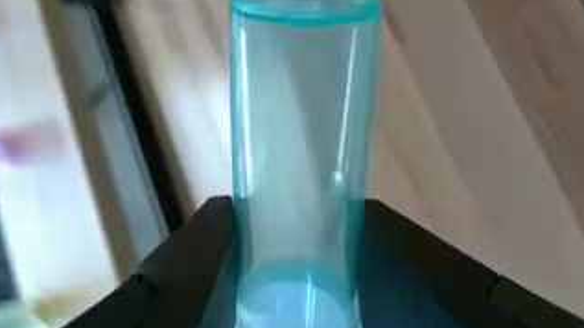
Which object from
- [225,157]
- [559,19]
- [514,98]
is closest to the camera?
[559,19]

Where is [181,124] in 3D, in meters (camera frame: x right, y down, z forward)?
(-0.090, -0.032, 0.478)

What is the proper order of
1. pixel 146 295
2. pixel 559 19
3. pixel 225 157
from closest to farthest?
pixel 146 295 < pixel 559 19 < pixel 225 157

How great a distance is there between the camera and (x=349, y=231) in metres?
0.096

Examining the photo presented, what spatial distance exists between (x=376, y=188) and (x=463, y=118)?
6.8 centimetres

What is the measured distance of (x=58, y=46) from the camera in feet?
0.873

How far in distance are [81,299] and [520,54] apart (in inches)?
9.06

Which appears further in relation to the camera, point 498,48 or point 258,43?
point 498,48

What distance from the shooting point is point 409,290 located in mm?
80

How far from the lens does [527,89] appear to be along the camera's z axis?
24.4 centimetres

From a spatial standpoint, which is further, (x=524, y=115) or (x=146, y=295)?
(x=524, y=115)

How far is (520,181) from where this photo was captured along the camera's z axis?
25.4 cm

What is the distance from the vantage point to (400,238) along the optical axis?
0.293 ft

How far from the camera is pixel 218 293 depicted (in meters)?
0.073

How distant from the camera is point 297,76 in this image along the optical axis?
8.4 cm

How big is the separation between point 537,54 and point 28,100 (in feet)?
0.804

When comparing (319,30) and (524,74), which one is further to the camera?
(524,74)

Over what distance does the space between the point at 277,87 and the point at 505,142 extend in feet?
0.636

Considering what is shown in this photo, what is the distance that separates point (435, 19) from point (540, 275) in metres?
0.118

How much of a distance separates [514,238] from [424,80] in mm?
80

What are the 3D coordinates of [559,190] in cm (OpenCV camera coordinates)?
(10.5, 1.0, 24.3)

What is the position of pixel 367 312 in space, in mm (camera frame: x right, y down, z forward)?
(12, 23, 97)

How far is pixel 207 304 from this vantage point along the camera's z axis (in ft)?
0.220
